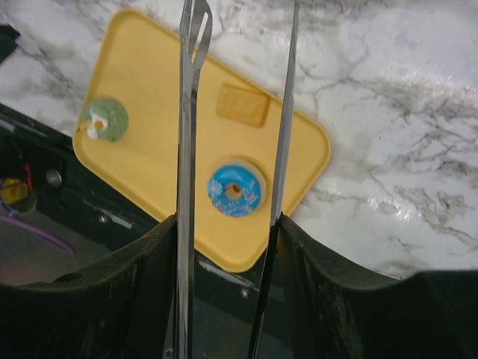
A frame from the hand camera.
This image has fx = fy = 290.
Ignore everything else; how wide is the blue doughnut? Tell me briefly.
From the image, the width of the blue doughnut is estimated at 0.062m.
